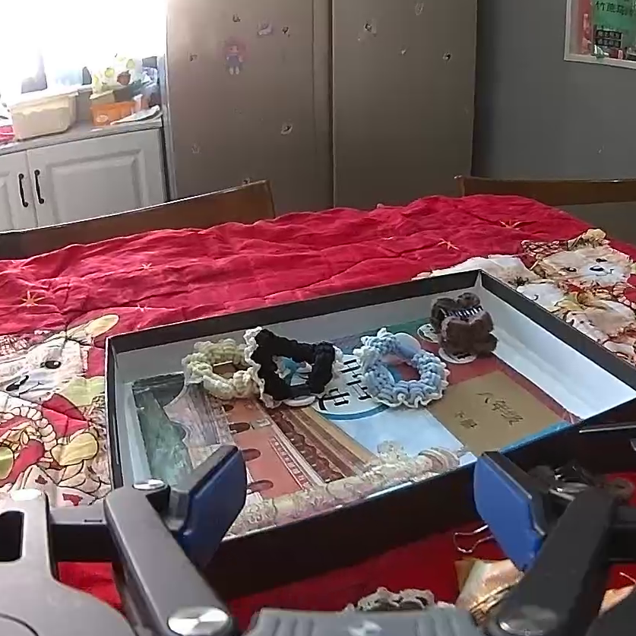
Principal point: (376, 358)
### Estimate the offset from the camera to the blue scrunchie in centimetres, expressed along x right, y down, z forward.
(1.9, 4.6, 36.6)

